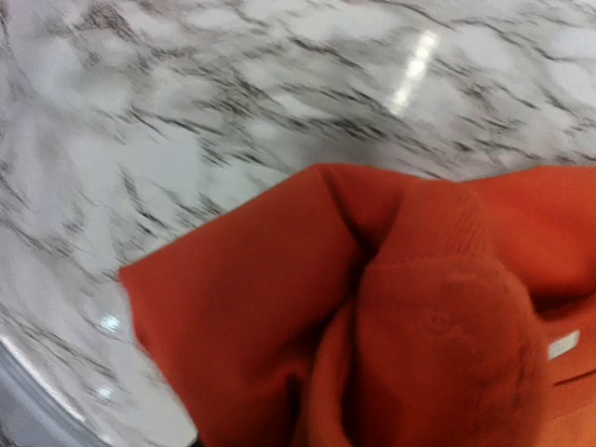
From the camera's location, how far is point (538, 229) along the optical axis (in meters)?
0.077

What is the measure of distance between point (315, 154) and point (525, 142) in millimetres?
72

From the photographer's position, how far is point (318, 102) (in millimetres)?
98

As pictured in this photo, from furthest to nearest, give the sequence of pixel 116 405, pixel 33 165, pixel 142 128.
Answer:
pixel 116 405
pixel 33 165
pixel 142 128

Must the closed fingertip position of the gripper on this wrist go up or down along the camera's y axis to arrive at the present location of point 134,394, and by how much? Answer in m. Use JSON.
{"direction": "down", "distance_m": 0.057}

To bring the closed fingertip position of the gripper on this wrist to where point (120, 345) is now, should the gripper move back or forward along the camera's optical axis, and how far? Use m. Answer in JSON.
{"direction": "forward", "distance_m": 0.061}

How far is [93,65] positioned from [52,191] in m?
0.072

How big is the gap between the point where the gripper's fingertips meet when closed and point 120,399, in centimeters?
15.6

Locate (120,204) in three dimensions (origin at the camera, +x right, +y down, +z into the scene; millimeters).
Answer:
(-75, -8, 129)

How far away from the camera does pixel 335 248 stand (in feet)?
0.262

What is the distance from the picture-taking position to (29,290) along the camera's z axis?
0.173 m

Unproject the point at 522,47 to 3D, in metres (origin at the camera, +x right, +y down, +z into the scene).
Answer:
(0.077, -0.057, 0.076)

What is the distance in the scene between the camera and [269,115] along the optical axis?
0.103 m

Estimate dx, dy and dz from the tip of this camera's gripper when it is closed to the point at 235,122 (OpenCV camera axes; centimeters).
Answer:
(-2.0, -8.6, 1.3)

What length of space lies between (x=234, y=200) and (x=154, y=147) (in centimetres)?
4.0

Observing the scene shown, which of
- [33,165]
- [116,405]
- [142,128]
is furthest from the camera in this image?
[116,405]

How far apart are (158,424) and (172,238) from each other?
0.449 ft

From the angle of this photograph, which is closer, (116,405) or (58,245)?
(58,245)

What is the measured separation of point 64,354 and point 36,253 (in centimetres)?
7.9

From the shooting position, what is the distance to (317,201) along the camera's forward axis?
0.268 ft

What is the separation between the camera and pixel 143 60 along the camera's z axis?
109mm

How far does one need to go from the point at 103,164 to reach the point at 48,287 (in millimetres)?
105

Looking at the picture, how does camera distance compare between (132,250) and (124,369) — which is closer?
(132,250)

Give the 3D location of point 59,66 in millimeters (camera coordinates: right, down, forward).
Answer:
(-118, -79, 121)

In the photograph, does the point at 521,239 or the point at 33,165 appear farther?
the point at 33,165

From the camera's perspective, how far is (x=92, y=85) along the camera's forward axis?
118 millimetres

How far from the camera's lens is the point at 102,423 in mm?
195
